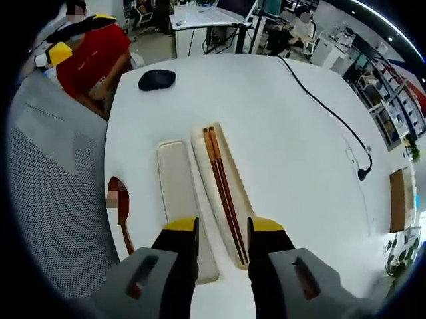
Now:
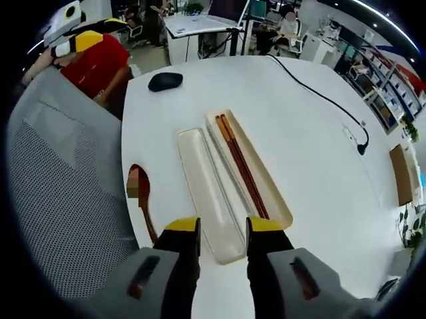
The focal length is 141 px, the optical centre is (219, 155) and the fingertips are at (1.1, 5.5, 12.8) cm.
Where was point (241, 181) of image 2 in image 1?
[220, 204]
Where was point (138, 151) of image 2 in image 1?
[119, 159]
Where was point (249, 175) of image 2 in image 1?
[229, 199]
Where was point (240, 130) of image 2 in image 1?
[227, 148]
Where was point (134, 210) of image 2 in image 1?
[114, 224]
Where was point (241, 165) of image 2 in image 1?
[221, 188]
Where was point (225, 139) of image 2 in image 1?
[209, 156]
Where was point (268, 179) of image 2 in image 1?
[248, 207]
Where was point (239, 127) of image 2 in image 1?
[226, 144]
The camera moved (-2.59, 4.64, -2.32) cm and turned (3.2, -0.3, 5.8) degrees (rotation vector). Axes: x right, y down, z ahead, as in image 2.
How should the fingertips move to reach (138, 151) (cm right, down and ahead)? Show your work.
Same point in image 1: (119, 159)
Lens distortion: too large to triangulate
Estimated depth ≈ 24.4 cm
Right of the camera ≈ -15.9 cm
Down from the camera ≈ -0.9 cm
Offset = (right, down, depth) - fingertips = (-15.9, -0.9, 24.4) - (1.1, 5.5, 12.8) = (-17.0, -6.4, 11.6) cm
Is that point where the fingertips would close? no
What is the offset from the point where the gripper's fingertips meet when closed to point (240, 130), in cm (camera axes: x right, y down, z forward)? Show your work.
Same point in image 1: (227, 148)
Lens distortion: small
With the camera's turn undone = (227, 148) rotated by (-3.2, 0.3, -5.8) degrees = (227, 155)
Shift in y = 155 - 130 = 25 px
Pixels from centre = 155 - 155 = 0 px
Depth = (focal length * move down - pixels from centre * move ahead) / shift = (141 * 4.64 - 0 * (-2.32)) / 25 = (654.24 - 0) / 25 = 654.24 / 25 = 26.2 cm
Right of the camera ≈ 4.0 cm
Down from the camera ≈ -4.8 cm
Offset = (right, down, depth) - fingertips = (4.0, -4.8, 26.2) - (1.1, 5.5, 12.8) = (2.9, -10.3, 13.4) cm
Is that point where the fingertips would close? no
